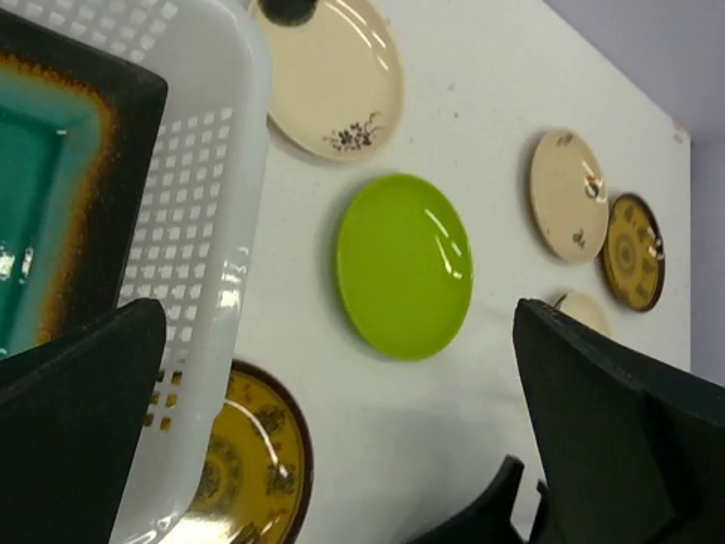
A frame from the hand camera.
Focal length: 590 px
Keeping the teal square plate @ <18, 130> where it is, which way must the green plate @ <404, 254> be moved to reach it, right or left? Left.
which way does the teal square plate @ <18, 130> move in the image to get to the green plate @ <404, 254>, up or down? Down.
When the green plate @ <404, 254> is the comparison point, does the teal square plate @ <18, 130> sit closer to the camera or farther from it? Closer.
